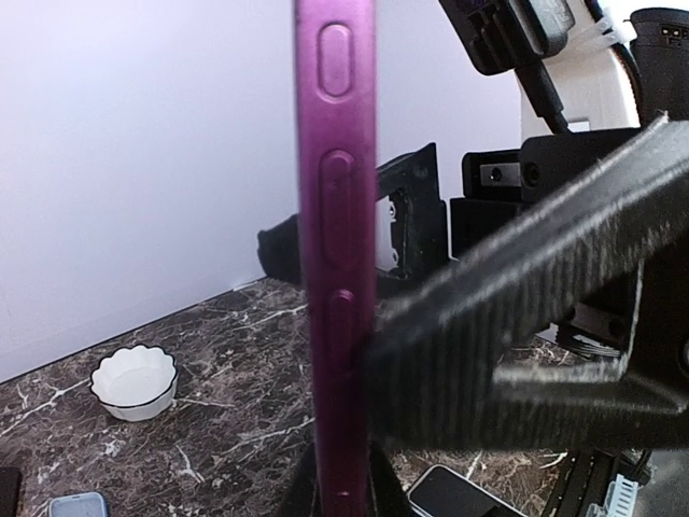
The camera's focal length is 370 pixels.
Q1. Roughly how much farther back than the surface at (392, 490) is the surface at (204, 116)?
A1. about 22.6 inches

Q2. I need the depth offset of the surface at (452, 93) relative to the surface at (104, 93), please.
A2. about 9.9 inches

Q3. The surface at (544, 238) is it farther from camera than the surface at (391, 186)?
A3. no

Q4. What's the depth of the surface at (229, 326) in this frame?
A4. about 26.4 inches

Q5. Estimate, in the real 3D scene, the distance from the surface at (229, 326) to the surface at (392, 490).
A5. about 25.4 inches

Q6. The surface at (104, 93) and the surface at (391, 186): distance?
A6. about 22.8 inches

